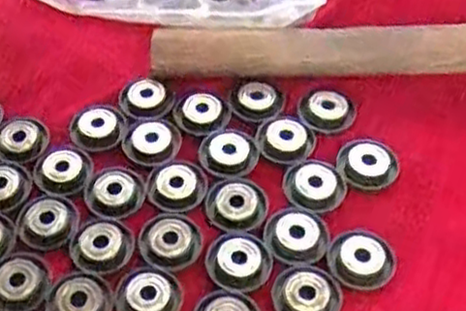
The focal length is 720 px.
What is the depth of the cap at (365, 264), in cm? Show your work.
Opposite edges: (327, 261), (395, 261)
Real span ~ 3.5 cm
Apparent span = 395 - 327 = 68 px
Depth = focal length * real span / apparent span = 720 * 3.5 / 68 = 37.1 cm
